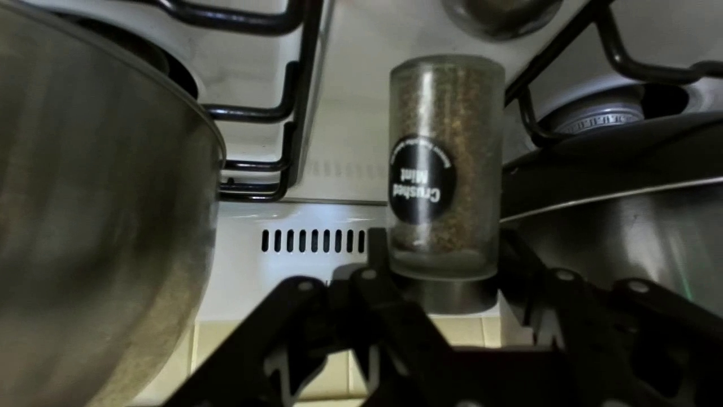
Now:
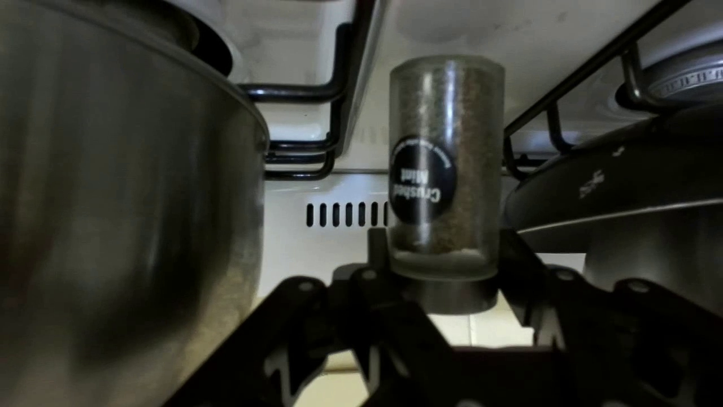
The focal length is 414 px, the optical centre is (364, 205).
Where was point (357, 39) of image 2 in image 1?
[303, 75]
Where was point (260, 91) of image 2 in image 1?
[218, 111]
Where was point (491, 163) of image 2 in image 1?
moved
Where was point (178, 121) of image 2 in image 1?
[146, 124]
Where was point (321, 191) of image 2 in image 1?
[276, 218]
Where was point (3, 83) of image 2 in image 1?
[9, 80]
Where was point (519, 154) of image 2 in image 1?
hidden
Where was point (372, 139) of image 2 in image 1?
[326, 172]
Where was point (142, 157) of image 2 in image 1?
[114, 150]
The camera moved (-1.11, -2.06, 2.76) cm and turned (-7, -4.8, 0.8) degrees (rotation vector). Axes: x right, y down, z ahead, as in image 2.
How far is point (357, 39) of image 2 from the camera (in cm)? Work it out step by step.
In image 1: (303, 75)
Lens distortion: small
With the camera's turn undone = (303, 75) rotated by (7, 4.8, -0.8) degrees = (334, 19)
Shift in x = 334 − 357 = -23 px
Pixels from centre = 334 − 364 = -30 px
Depth = (focal length × move right − pixels from centre × move ahead) ÷ shift = (414 × (-1.11) − (-30) × 2.76) ÷ (-23) = (-459.54 − (-82.8)) ÷ (-23) = -376.74 ÷ (-23) = 16.4 cm
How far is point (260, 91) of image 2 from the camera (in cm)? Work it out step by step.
In image 1: (218, 111)
Lens distortion: small
With the camera's turn undone = (218, 111) rotated by (7, 4.8, -0.8) degrees = (250, 61)
Shift in y = 61 − 91 = -30 px
Pixels from centre = 61 − 205 = -144 px
Depth = (focal length × move down − pixels from centre × move ahead) ÷ shift = (414 × (-2.06) − (-144) × 2.76) ÷ (-30) = (-852.84 − (-397.44)) ÷ (-30) = -455.4 ÷ (-30) = 15.2 cm
